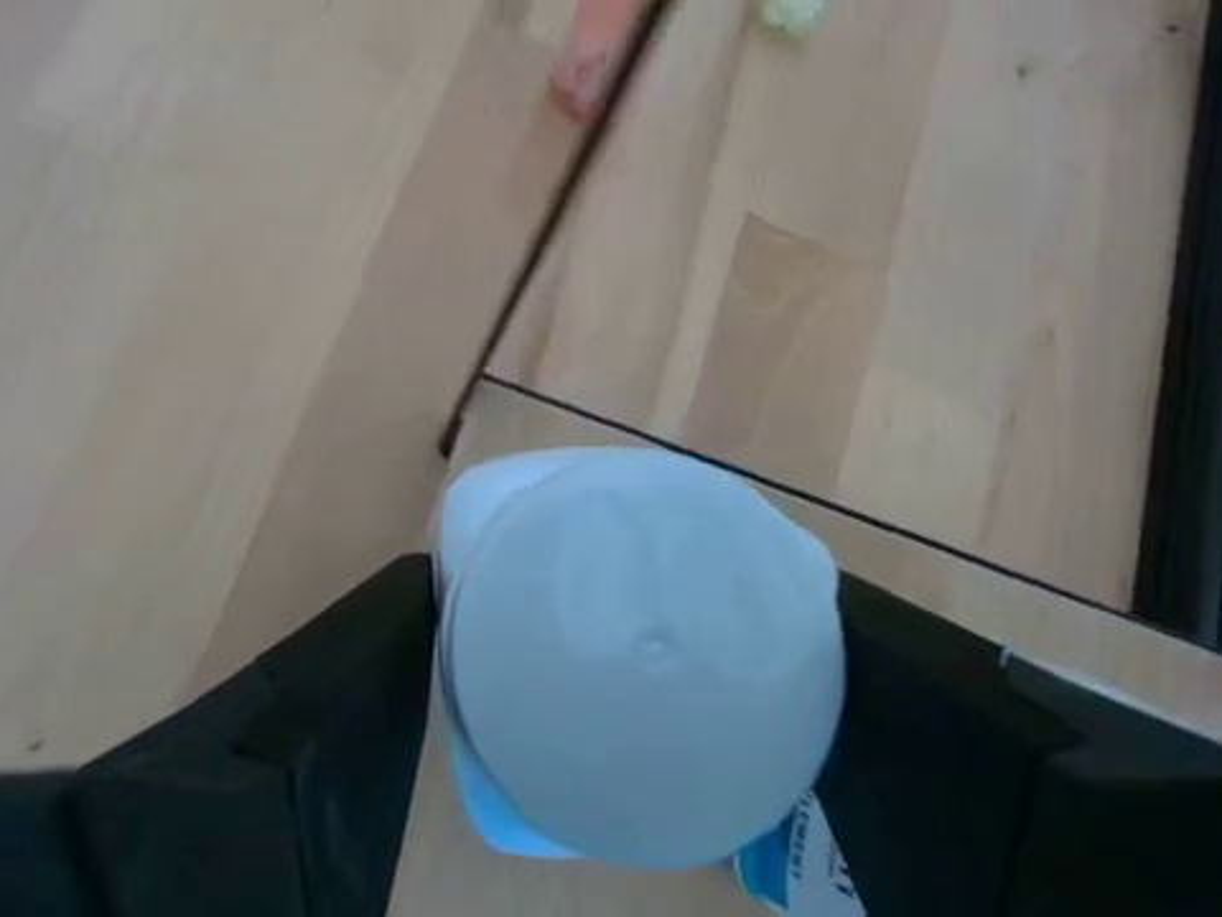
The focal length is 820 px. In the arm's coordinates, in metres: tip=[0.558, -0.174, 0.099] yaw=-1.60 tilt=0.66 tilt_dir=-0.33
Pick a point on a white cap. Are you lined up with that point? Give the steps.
White cap: at (640, 645)
Going straight down, the gripper lands at: (597, 596)
Offset right in the image ≈ -0.003 m
Offset up in the image ≈ -0.007 m
Image right, in the arm's axes = (cos(yaw), sin(yaw)) = (cos(-1.60), sin(-1.60)) = (-0.029, -1.000)
Image up, in the arm's axes = (-sin(yaw), cos(yaw)) = (1.000, -0.029)
Move = offset right × image right + offset up × image up = -0.003 × (-0.029, -1.000) + (-0.007) × (1.000, -0.029) = (-0.007, 0.003) m
Goal = tip + move = (0.558, -0.174) + (-0.007, 0.003) = (0.551, -0.171) m
Distance to move = √((-0.007)² + 0.003²) = 0.008 m
Lined up (within 0.02 m)? 0.008 < 0.02, so yes
